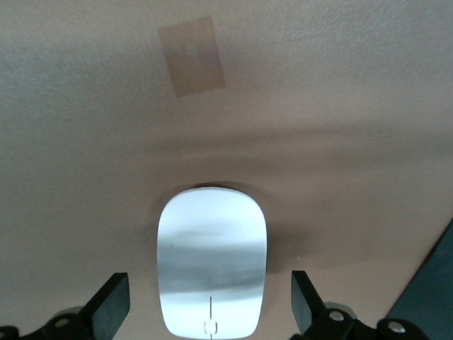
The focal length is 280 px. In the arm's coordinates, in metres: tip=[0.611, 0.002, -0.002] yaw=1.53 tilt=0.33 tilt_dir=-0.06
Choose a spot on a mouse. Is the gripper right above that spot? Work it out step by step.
Mouse: at (211, 261)
Where the gripper would land: (211, 276)
Offset right in the image: about 0.000 m
Offset up in the image: about 0.014 m
Image right, in the arm's axes = (cos(yaw), sin(yaw)) = (cos(1.53), sin(1.53)) = (0.041, 0.999)
Image up, in the arm's axes = (-sin(yaw), cos(yaw)) = (-0.999, 0.041)
Move = offset right * image right + offset up * image up = 0.000 * (0.041, 0.999) + 0.014 * (-0.999, 0.041) = (-0.014, 0.001) m
Goal = tip + move = (0.611, 0.002) + (-0.014, 0.001) = (0.597, 0.003) m
Length of the move = sqrt((-0.014)^2 + 0.001^2) = 0.014 m
Lined up (within 0.02 m)? 0.014 < 0.02, so yes
